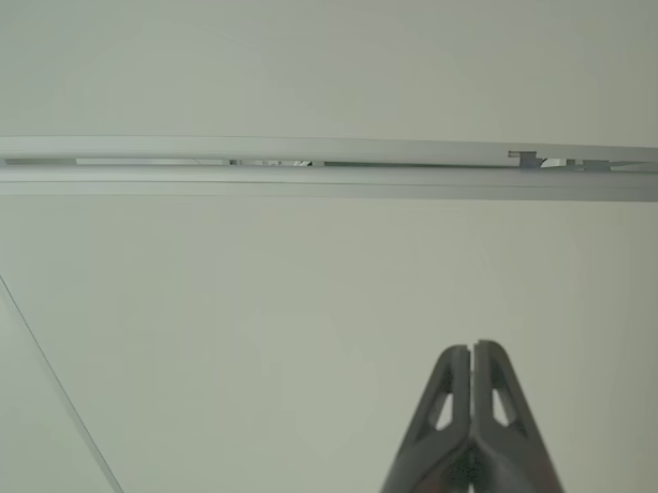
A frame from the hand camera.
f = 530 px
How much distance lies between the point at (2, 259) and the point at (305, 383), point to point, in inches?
~19.1 inches

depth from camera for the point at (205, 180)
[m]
~0.743 meters

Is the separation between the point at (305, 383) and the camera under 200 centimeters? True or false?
true

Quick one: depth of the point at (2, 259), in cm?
~93.6 centimeters

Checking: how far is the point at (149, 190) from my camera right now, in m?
~0.763 meters

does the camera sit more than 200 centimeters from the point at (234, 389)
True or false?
false

